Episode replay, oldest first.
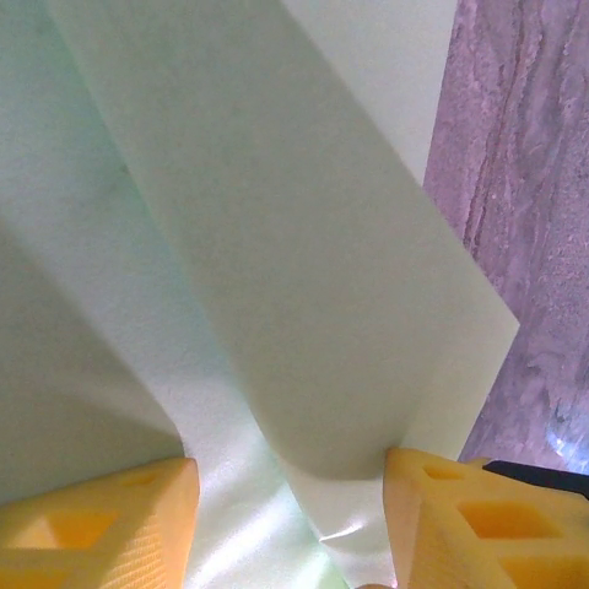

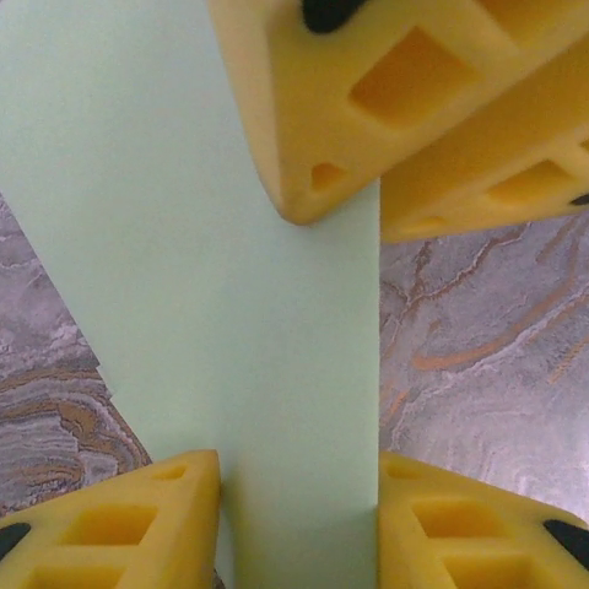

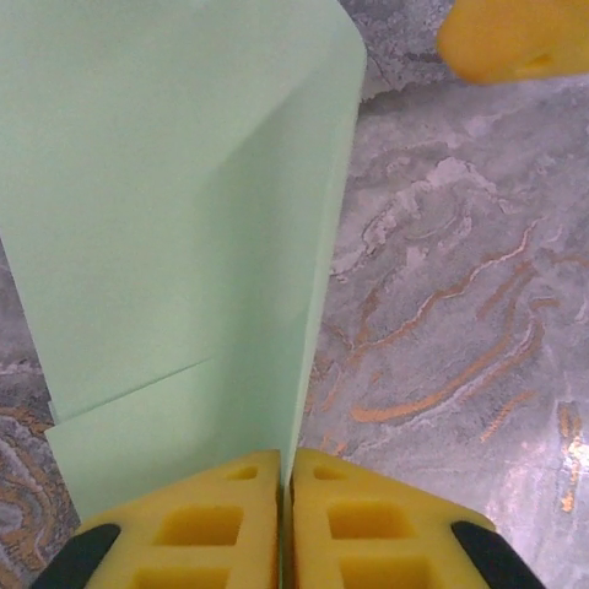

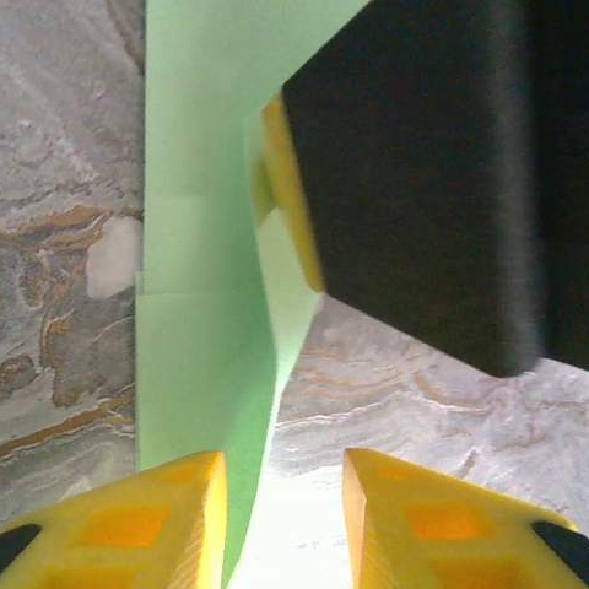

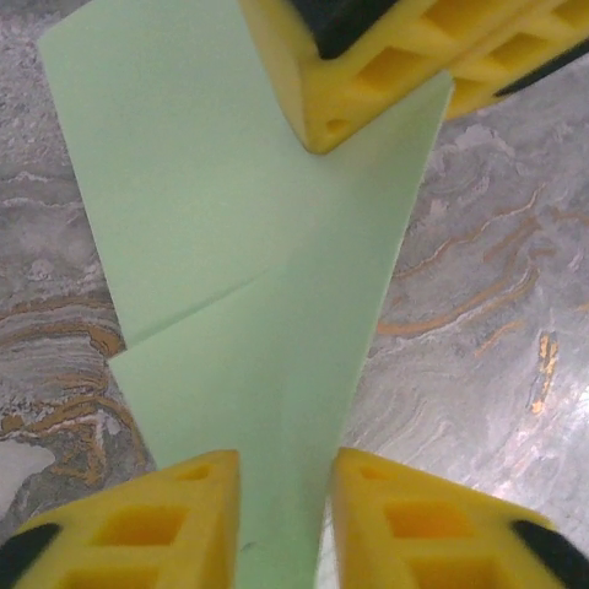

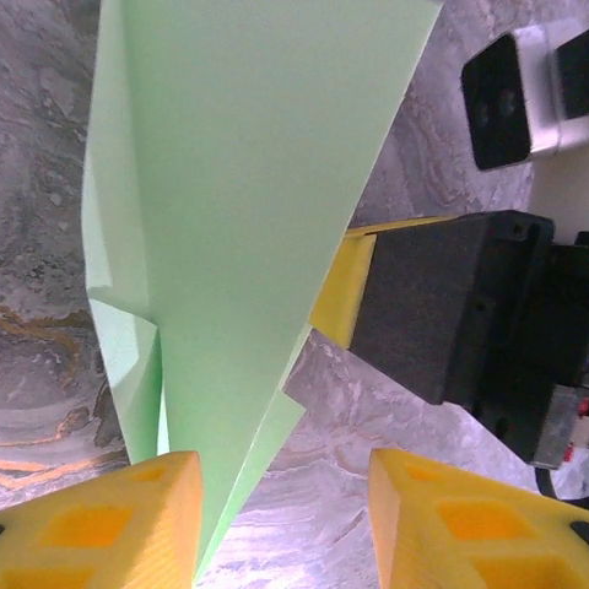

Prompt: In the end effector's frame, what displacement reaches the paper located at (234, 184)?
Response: Left 0.4 in, up 1.9 in, forward 1.6 in.

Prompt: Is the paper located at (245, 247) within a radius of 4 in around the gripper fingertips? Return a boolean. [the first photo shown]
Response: True

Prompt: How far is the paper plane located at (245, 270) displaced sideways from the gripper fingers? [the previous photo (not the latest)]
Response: Left 0.4 in.

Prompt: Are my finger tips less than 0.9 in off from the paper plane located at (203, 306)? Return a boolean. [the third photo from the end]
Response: False

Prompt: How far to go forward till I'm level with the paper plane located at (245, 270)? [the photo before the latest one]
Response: Approximately 2.1 in.

